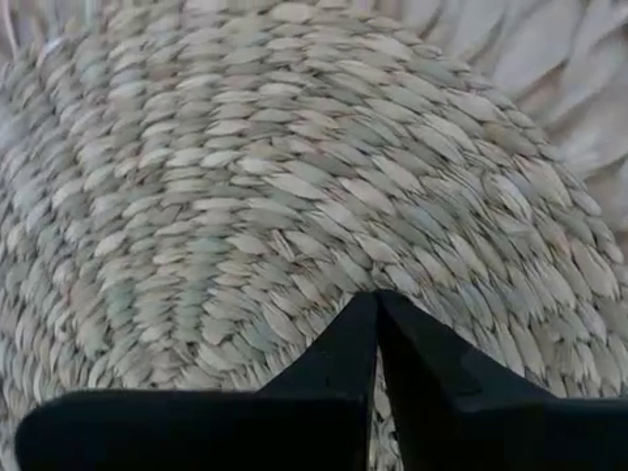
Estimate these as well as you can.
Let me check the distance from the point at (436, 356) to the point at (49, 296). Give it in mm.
111
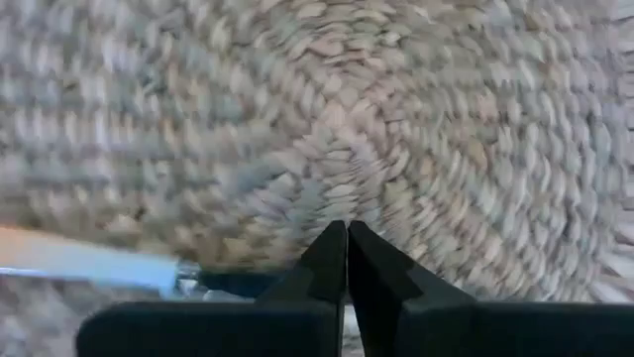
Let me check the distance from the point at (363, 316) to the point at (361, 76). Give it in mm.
77
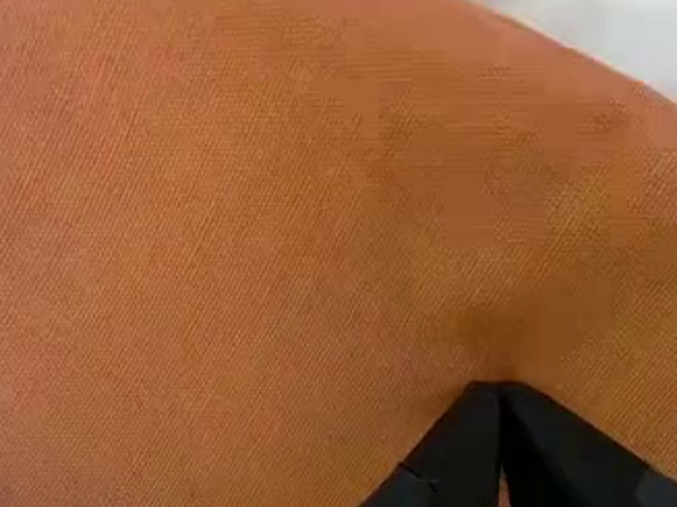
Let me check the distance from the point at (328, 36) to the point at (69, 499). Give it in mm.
88
